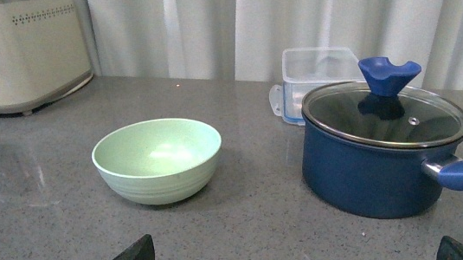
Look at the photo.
Which one is closer to the fingertips here, the handle at pixel column 386, row 78 or the green bowl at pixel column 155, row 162?
the handle
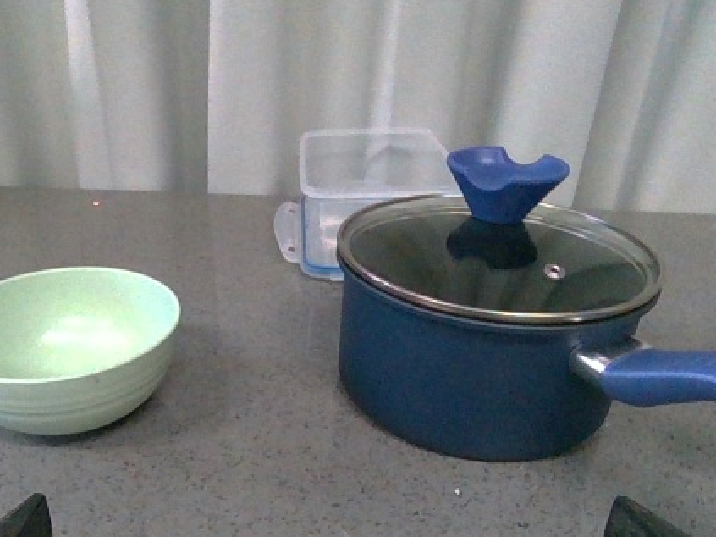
Which one is closer to the fingertips here, the green bowl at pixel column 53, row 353 or the handle at pixel column 637, row 375?
the handle
